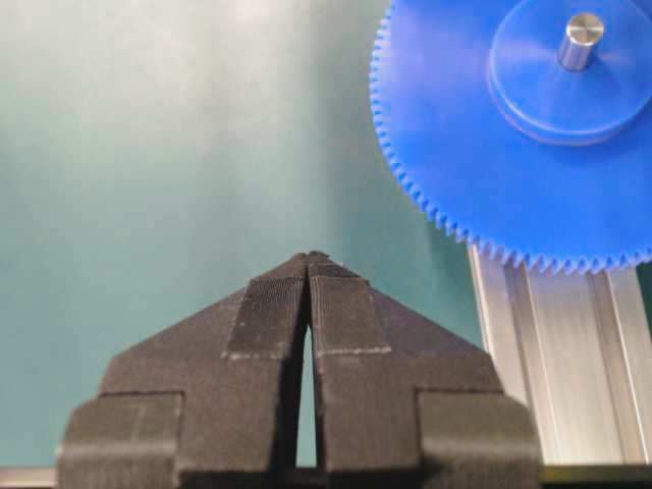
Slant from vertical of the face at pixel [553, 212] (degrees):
89
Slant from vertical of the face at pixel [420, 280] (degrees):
90
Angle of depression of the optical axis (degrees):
73
